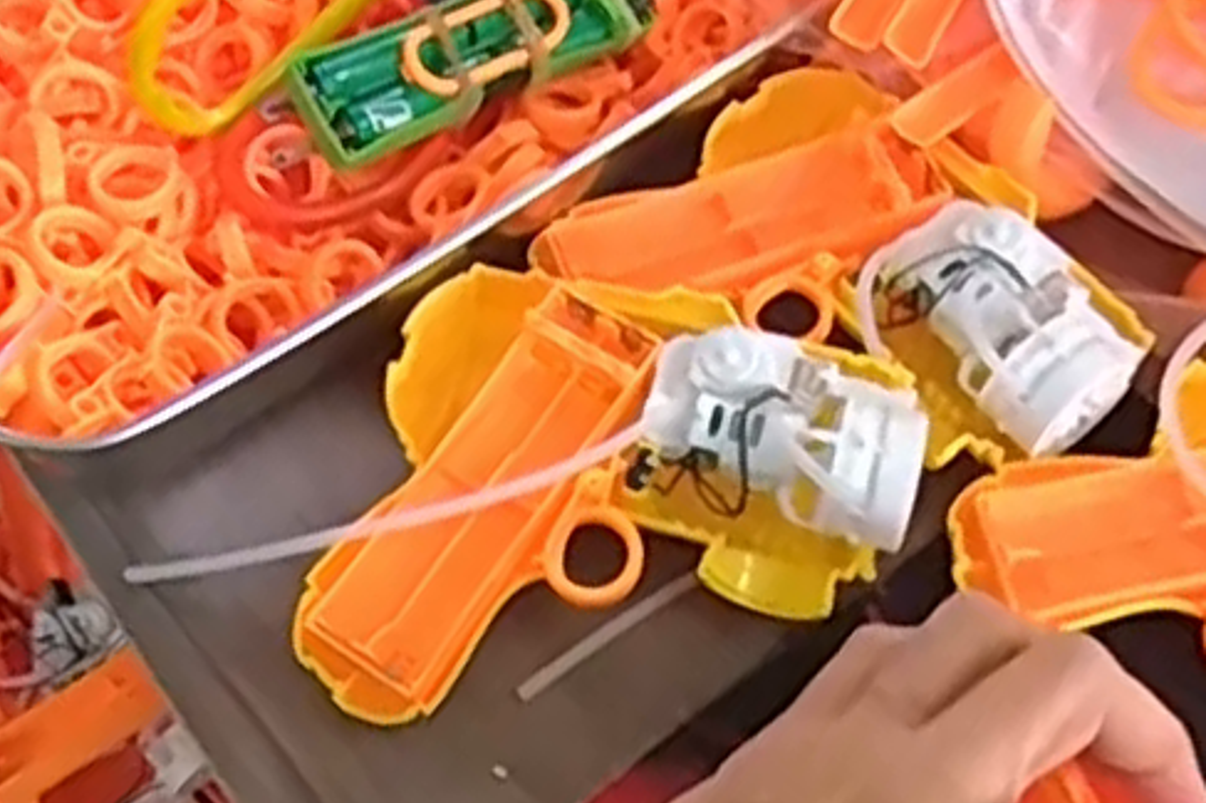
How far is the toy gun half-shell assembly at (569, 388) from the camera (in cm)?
36.1
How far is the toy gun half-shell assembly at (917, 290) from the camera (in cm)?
40.8
